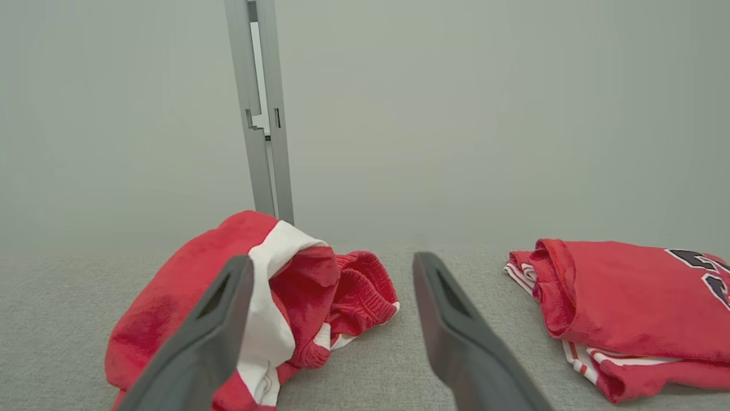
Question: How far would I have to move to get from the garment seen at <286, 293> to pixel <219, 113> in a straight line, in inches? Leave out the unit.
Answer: 22.4

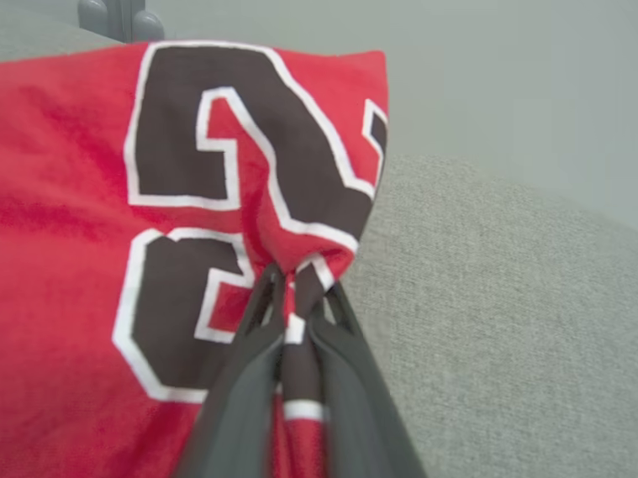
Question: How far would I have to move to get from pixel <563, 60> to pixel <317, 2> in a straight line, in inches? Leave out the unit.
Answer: 11.3

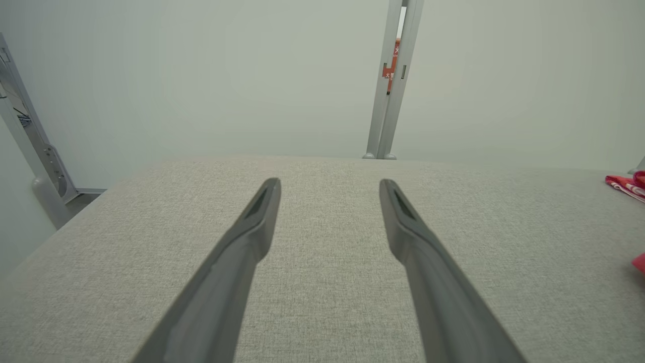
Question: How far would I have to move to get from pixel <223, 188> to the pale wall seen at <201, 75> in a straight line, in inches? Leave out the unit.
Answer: 17.4

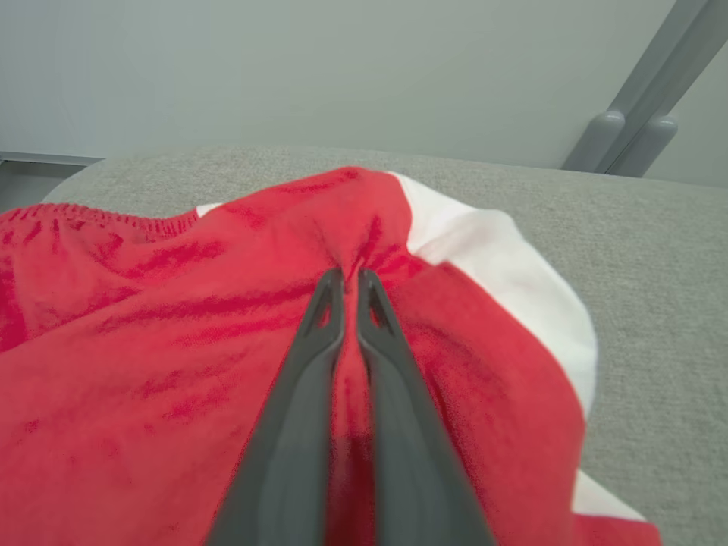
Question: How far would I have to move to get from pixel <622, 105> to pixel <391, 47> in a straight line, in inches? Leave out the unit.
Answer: 10.9

